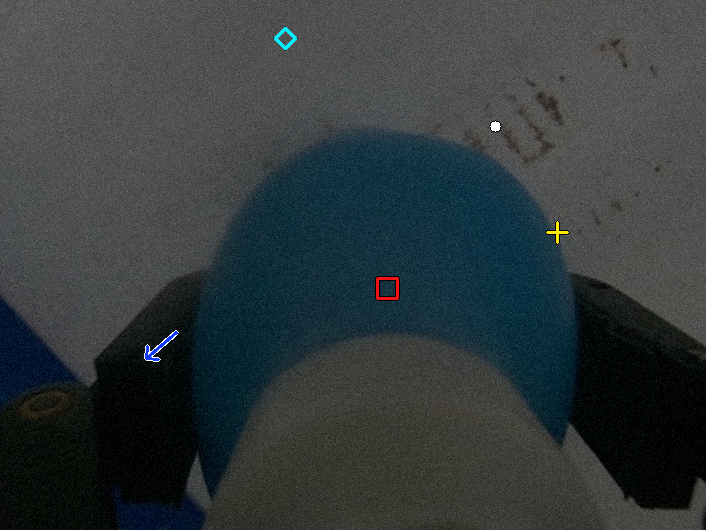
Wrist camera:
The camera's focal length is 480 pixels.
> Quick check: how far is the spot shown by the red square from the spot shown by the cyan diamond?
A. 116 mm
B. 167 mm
B
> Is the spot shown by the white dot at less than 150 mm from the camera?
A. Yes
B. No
B
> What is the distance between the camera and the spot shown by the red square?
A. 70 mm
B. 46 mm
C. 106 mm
A
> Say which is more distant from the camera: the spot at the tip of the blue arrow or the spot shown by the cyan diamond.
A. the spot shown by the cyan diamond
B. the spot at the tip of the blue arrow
A
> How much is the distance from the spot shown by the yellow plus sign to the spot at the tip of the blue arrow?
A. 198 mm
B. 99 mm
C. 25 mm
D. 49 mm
A
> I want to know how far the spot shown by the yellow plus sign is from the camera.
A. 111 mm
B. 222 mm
B
